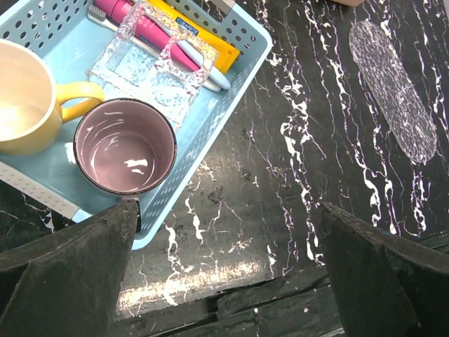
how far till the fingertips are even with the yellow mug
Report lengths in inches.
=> Approx. 6.1 inches.
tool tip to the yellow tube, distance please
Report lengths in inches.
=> Approx. 11.9 inches.
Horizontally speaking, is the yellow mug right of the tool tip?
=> No.
